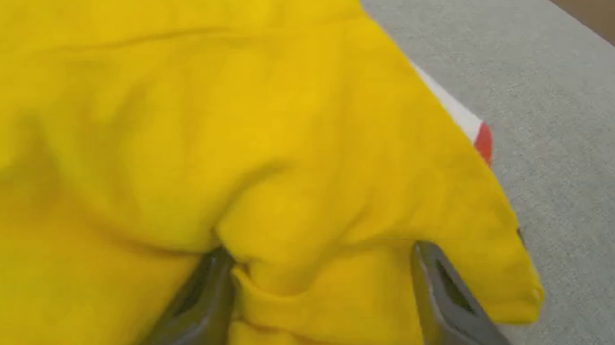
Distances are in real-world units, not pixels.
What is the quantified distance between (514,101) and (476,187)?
0.196 m

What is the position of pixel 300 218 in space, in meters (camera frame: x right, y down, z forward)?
(-0.001, 0.009, 0.091)

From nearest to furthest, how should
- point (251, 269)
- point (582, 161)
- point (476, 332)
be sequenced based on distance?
1. point (476, 332)
2. point (251, 269)
3. point (582, 161)

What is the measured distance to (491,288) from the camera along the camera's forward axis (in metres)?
0.123

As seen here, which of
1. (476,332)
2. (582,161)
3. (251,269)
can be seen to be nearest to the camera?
(476,332)

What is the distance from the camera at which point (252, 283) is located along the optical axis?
97 millimetres

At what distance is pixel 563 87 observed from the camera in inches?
12.73

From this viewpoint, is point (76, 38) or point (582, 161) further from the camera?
point (582, 161)

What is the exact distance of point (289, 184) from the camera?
0.090 meters

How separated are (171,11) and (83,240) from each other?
0.047 metres

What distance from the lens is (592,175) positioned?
0.257m

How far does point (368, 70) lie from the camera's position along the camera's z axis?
4.02 inches

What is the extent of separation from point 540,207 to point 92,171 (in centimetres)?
20.9

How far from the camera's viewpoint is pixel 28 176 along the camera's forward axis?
8.2 centimetres

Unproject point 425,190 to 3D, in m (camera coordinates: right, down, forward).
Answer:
(0.028, 0.004, 0.105)

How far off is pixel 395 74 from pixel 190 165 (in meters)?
0.051

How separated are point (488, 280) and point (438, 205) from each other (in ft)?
0.106

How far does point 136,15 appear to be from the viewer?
0.285 ft

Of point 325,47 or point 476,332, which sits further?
point 325,47

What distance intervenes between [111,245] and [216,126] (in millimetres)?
31

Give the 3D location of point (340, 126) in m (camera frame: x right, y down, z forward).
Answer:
(0.007, -0.010, 0.095)

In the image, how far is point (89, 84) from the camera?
0.270ft

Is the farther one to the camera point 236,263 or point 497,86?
point 497,86
